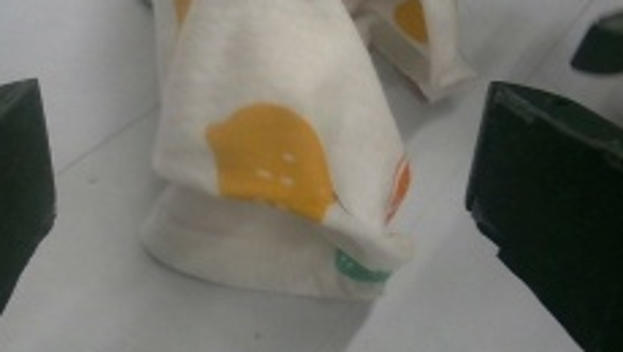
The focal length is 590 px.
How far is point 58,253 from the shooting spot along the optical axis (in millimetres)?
158

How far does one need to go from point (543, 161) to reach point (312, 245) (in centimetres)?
11.0

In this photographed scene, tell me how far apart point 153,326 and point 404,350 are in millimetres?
83

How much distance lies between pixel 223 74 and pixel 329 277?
0.087 m

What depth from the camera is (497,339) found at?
0.215 meters

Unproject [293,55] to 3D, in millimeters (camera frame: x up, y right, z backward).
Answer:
(28, -4, -136)

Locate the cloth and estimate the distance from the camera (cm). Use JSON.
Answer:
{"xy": [269, 120], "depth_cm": 13.0}

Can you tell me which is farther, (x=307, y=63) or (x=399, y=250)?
(x=399, y=250)

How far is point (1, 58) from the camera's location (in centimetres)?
17.6

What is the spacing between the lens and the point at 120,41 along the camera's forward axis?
200 millimetres

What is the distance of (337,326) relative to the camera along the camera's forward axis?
189mm

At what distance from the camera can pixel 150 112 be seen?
0.633ft

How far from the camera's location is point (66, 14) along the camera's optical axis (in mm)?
195

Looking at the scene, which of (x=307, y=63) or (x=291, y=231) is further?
(x=291, y=231)

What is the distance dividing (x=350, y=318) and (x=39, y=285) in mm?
96

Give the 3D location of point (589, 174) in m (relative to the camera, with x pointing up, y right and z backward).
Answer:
(0.000, 0.037, -0.086)

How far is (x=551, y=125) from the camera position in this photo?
91 millimetres

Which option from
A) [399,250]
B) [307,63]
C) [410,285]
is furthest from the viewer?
[410,285]
